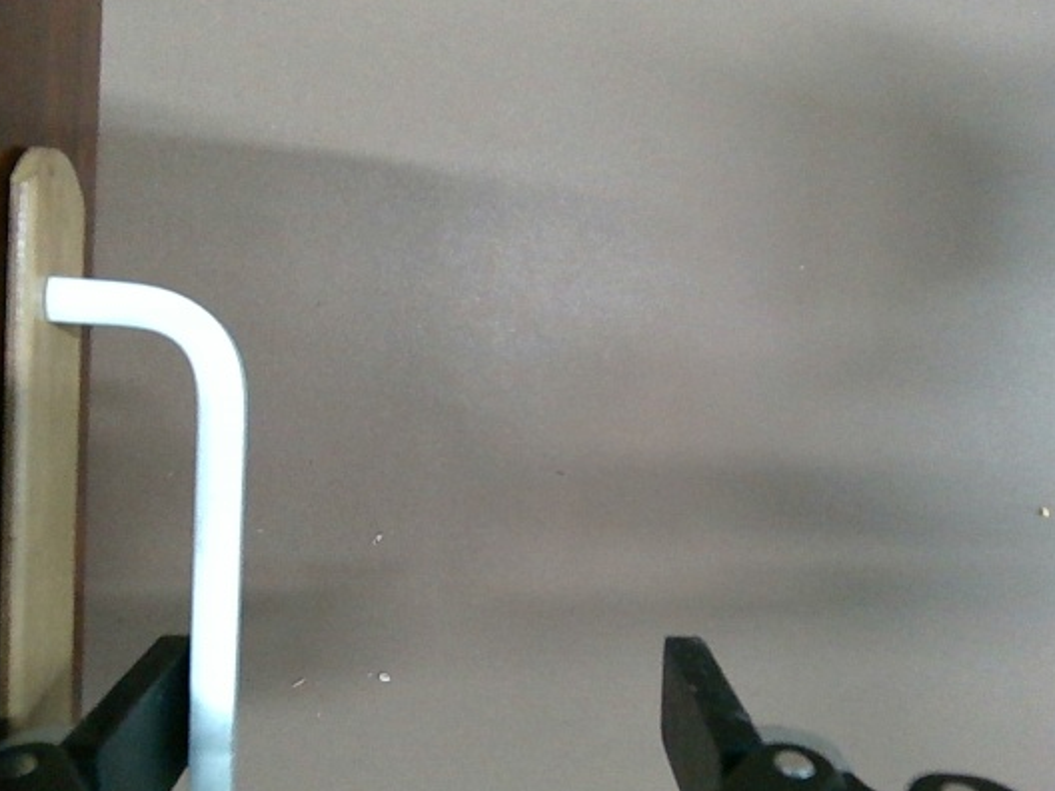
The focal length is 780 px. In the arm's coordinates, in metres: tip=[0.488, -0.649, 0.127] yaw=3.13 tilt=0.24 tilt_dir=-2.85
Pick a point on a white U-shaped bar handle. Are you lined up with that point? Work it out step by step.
White U-shaped bar handle: at (82, 302)
Where the gripper would land: (379, 560)
Offset right in the image ~ -0.060 m
Offset up in the image ~ 0.080 m
Image right, in the arm's axes = (cos(yaw), sin(yaw)) = (cos(3.13), sin(3.13)) = (-1.000, 0.012)
Image up, in the arm's axes = (-sin(yaw), cos(yaw)) = (-0.012, -1.000)
Move = offset right * image right + offset up * image up = -0.060 * (-1.000, 0.012) + 0.080 * (-0.012, -1.000) = (0.059, -0.081) m
New position = tip + move = (0.488, -0.649) + (0.059, -0.081) = (0.547, -0.730) m
Length of the move = sqrt(0.059**2 + (-0.081)**2) = 0.100 m
Lined up (within 0.02 m)? 0.100 >= 0.02, so no
